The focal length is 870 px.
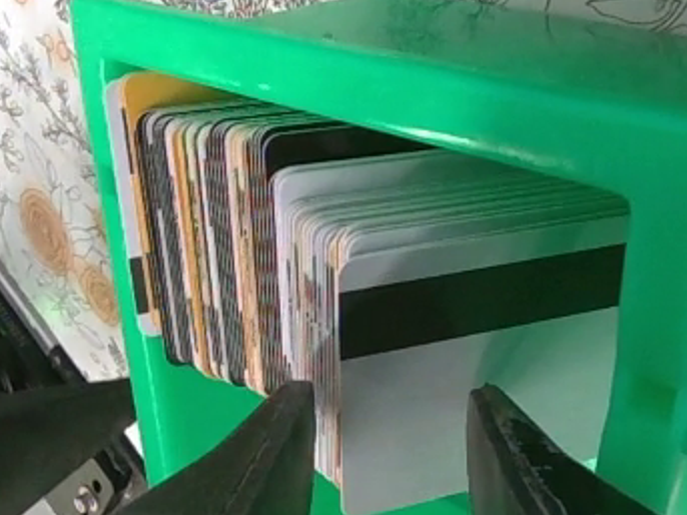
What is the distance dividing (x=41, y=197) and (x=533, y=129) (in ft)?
1.005

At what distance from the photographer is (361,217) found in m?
0.133

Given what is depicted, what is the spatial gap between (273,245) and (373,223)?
2.2 cm

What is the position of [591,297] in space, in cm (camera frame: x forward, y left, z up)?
(14.3, -4.2, -0.7)

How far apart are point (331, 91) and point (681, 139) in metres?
0.050

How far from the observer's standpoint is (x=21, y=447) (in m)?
0.284

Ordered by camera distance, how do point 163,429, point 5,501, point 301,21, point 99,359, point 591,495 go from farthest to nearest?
point 99,359 > point 5,501 > point 163,429 > point 301,21 > point 591,495

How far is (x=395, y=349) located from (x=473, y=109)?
0.045 metres

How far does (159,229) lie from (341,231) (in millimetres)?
49

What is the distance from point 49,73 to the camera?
0.330m

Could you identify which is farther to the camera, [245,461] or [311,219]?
[311,219]

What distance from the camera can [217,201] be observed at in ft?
0.497

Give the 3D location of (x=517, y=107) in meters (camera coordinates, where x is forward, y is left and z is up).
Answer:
(0.103, -0.021, 0.018)

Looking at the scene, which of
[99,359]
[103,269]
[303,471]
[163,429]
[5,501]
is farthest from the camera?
[99,359]

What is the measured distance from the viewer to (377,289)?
0.131 m

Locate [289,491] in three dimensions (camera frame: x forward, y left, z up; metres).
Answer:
(0.108, 0.007, -0.029)

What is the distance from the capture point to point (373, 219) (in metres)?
0.133

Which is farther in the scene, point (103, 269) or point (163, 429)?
point (103, 269)

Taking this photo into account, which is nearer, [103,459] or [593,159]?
[593,159]

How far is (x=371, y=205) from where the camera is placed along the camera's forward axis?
13.7cm

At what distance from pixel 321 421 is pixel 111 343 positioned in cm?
24.9

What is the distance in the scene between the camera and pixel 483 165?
149mm

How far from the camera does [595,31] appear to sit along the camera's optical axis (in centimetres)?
16.1
